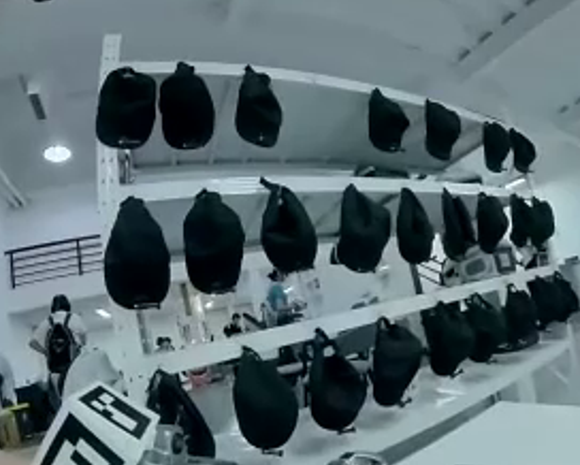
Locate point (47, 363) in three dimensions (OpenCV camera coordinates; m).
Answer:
(-2.384, 1.121, 2.631)

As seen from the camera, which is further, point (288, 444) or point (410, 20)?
point (410, 20)

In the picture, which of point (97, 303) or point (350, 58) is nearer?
point (350, 58)

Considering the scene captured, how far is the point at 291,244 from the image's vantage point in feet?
2.664

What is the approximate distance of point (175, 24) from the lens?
185.5cm

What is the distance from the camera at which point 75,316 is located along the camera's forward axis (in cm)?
306.7

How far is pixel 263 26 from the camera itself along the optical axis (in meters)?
2.018

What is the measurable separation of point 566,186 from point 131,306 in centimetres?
547.6

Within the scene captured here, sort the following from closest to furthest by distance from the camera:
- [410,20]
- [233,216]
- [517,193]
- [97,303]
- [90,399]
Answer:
1. [90,399]
2. [233,216]
3. [517,193]
4. [410,20]
5. [97,303]

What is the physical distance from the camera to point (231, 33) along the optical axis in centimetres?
201.6

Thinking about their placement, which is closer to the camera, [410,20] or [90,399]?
[90,399]

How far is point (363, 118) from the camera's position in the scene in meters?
1.358

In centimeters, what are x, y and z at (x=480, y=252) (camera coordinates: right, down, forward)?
(97.0, 7.2, 147.7)

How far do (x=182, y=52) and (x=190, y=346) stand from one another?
6.669 feet

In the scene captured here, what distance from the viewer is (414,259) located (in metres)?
1.012

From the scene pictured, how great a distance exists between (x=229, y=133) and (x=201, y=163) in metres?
0.226

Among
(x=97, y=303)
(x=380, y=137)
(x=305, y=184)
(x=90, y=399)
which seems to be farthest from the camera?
(x=97, y=303)

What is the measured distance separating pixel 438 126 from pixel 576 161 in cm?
433.3

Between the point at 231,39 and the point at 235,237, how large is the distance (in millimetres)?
1859

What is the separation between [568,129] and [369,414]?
4727 millimetres

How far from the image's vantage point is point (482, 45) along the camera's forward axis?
2.251 meters

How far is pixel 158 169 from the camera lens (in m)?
1.421

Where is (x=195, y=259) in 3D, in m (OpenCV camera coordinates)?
(-0.216, 0.056, 0.732)
